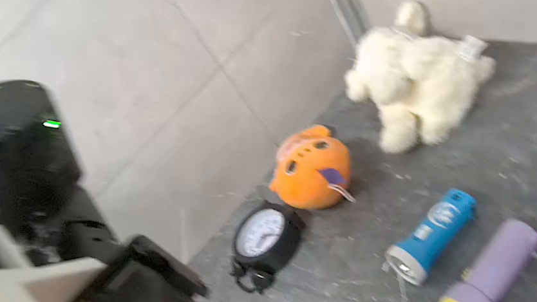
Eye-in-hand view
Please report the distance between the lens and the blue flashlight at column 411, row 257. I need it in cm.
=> About 48.3 cm
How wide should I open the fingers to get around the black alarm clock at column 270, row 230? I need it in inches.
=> About 5.5 in
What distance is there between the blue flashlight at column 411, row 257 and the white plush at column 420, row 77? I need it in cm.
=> About 24.2 cm
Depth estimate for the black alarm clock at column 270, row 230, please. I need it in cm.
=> About 66.9 cm
